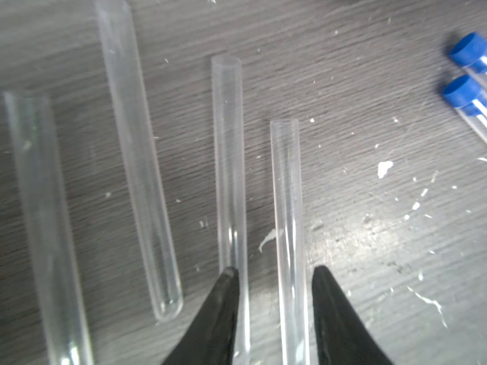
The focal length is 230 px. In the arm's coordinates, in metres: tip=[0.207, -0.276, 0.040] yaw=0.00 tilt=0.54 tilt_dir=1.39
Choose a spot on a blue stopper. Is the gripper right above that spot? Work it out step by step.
Blue stopper: at (463, 90)
Spot straight below the gripper: (263, 252)
Error right in the picture ≈ 0.111 m
Error up in the picture ≈ 0.083 m
Picture right, in the arm's axes = (cos(yaw), sin(yaw)) = (cos(0.00), sin(0.00)) = (1.000, 0.000)
Picture up, in the arm's axes = (-sin(yaw), cos(yaw)) = (0.000, 1.000)
Move = error right · picture right + error up · picture up = 0.111 · (1.000, 0.000) + 0.083 · (0.000, 1.000) = (0.111, 0.083) m
Target = tip + move = (0.207, -0.276) + (0.111, 0.083) = (0.318, -0.193) m
Length of the move = √(0.111² + 0.083²) = 0.139 m
Lined up (within 0.02 m)? 0.139 ≥ 0.02, so no
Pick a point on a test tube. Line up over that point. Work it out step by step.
Test tube: at (121, 59)
Spot straight below the gripper: (263, 252)
Error right in the picture ≈ -0.075 m
Error up in the picture ≈ 0.097 m
Picture right, in the arm's axes = (cos(yaw), sin(yaw)) = (cos(0.00), sin(0.00)) = (1.000, 0.000)
Picture up, in the arm's axes = (-sin(yaw), cos(yaw)) = (0.000, 1.000)
Move = error right · picture right + error up · picture up = -0.075 · (1.000, 0.000) + 0.097 · (0.000, 1.000) = (-0.075, 0.097) m
Target = tip + move = (0.207, -0.276) + (-0.075, 0.097) = (0.132, -0.179) m
Length of the move = √((-0.075)² + 0.097²) = 0.123 m
Lined up already (within 0.02 m)? 0.123 ≥ 0.02, so no
